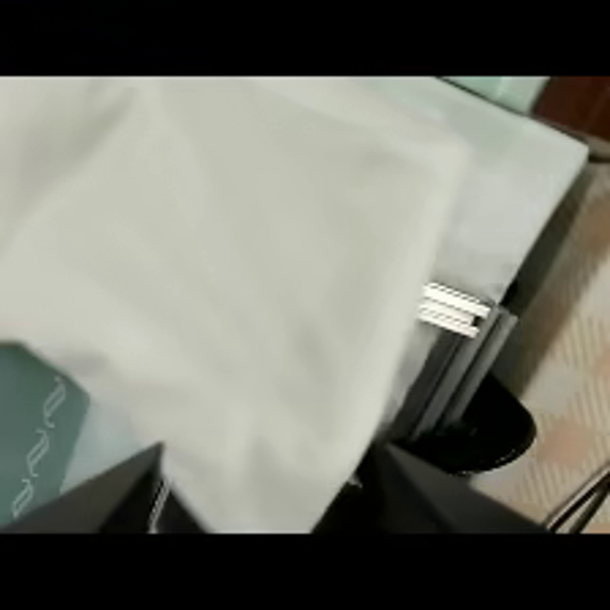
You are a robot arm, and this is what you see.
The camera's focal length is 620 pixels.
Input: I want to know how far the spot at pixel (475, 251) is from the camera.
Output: 39.8 centimetres
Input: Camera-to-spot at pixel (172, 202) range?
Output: 36.2 centimetres
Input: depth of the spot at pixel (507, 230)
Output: 39.6 centimetres
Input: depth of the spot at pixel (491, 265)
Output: 40.3 centimetres
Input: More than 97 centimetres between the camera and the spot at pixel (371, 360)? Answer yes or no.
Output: No
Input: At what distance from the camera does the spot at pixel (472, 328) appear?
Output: 41.4 centimetres
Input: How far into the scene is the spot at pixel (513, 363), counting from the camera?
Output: 44.3 centimetres
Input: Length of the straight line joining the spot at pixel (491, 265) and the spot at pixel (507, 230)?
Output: 2.4 centimetres
